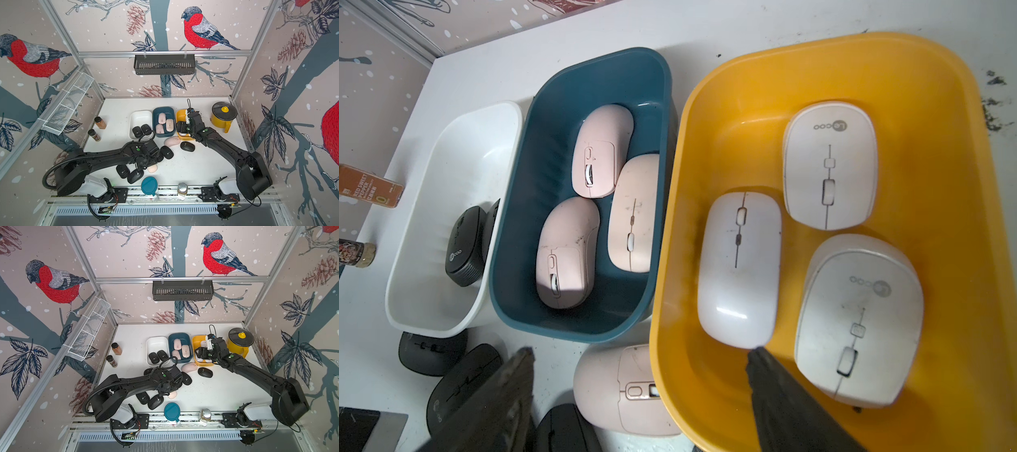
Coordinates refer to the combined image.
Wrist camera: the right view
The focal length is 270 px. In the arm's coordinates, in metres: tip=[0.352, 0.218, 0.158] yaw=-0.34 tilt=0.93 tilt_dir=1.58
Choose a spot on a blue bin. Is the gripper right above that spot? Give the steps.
Blue bin: pixel (575, 92)
Where the gripper would land: (717, 343)
Gap right in the picture ≈ -0.125 m
Gap up in the picture ≈ 0.238 m
Picture right, in the arm's axes = (cos(yaw), sin(yaw)) = (cos(-0.34), sin(-0.34)) = (0.943, -0.333)
Picture up, in the arm's axes = (-sin(yaw), cos(yaw)) = (0.333, 0.943)
Move = gap right · picture right + gap up · picture up = -0.125 · (0.943, -0.333) + 0.238 · (0.333, 0.943) = (-0.039, 0.266) m
Target = tip + move = (0.352, 0.218) + (-0.039, 0.266) = (0.313, 0.484) m
Distance to move = √((-0.039)² + 0.266²) = 0.269 m
Lined up (within 0.02 m)? 0.269 ≥ 0.02, so no
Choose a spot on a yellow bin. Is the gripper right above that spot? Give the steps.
Yellow bin: pixel (885, 62)
Where the gripper would land: (717, 343)
Gap right in the picture ≈ 0.134 m
Gap up in the picture ≈ 0.161 m
Picture right, in the arm's axes = (cos(yaw), sin(yaw)) = (cos(-0.34), sin(-0.34)) = (0.943, -0.333)
Picture up, in the arm's axes = (-sin(yaw), cos(yaw)) = (0.333, 0.943)
Move = gap right · picture right + gap up · picture up = 0.134 · (0.943, -0.333) + 0.161 · (0.333, 0.943) = (0.180, 0.107) m
Target = tip + move = (0.352, 0.218) + (0.180, 0.107) = (0.532, 0.325) m
Distance to move = √(0.180² + 0.107²) = 0.209 m
Lined up (within 0.02 m)? 0.209 ≥ 0.02, so no
